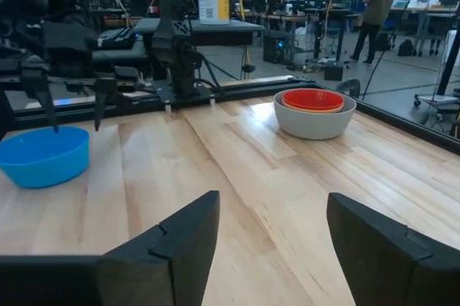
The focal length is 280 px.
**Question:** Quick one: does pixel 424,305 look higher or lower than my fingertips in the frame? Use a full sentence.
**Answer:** Pixel 424,305 is lower in the frame.

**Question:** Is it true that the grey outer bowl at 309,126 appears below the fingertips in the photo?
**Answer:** No.

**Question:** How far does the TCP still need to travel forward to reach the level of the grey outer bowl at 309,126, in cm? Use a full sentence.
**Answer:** The remaining forward travel before the fingers are even with the grey outer bowl at 309,126 is 39.0 cm.

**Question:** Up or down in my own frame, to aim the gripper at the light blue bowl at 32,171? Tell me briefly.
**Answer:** Move the gripper down.

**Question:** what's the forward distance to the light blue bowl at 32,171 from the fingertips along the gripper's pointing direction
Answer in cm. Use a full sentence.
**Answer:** The axial distance from the jaws to the light blue bowl at 32,171 is 22.9 cm.

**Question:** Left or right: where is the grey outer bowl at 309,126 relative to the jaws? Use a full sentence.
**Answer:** From the hand's current position, the grey outer bowl at 309,126 is to the right.

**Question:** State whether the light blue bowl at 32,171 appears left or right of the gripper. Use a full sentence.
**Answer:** To grasp the light blue bowl at 32,171, the jaws have to slide left.

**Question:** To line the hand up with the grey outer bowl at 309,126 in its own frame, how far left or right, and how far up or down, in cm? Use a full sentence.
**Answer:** It's 9.0 cm right and 7.1 cm down in the gripper's frame.

